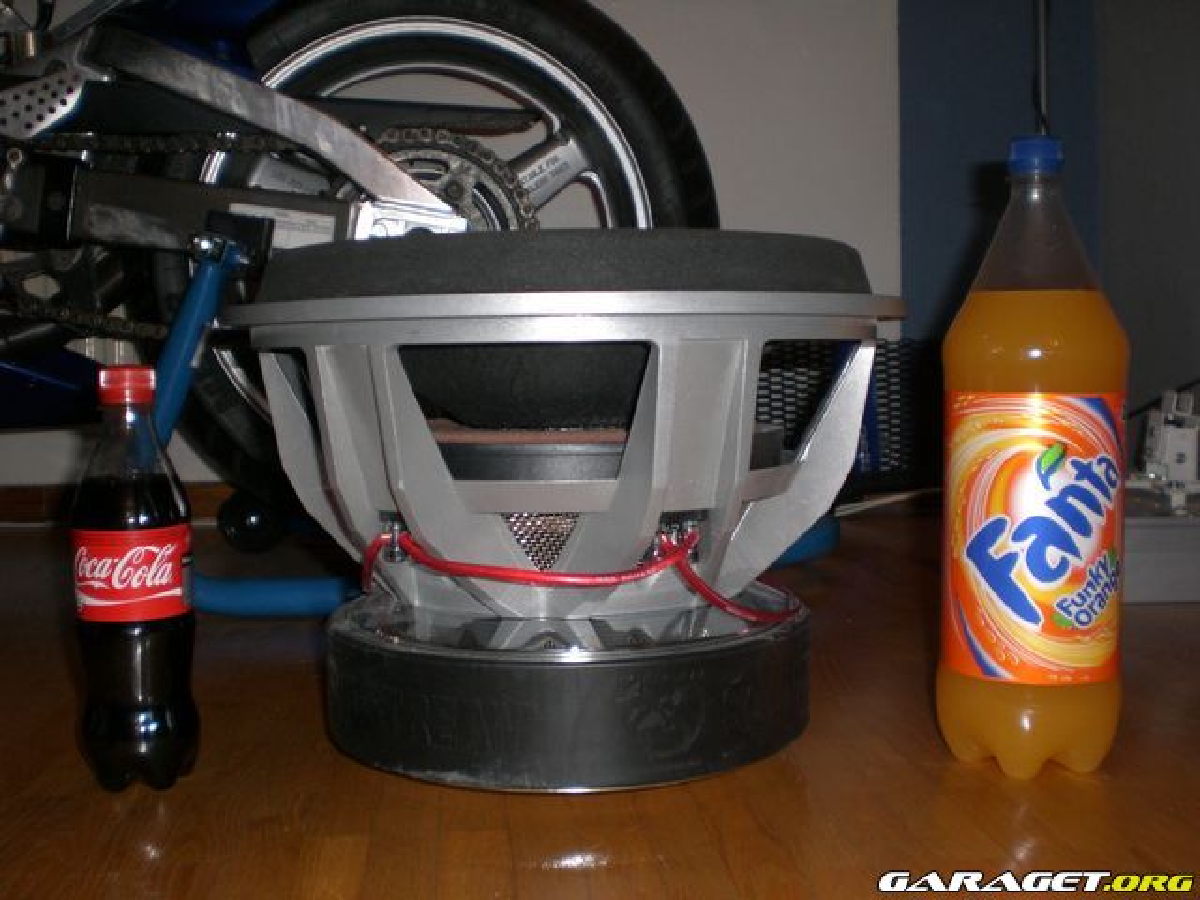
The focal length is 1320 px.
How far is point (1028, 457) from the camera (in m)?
0.703
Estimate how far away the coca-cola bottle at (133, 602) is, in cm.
74.0
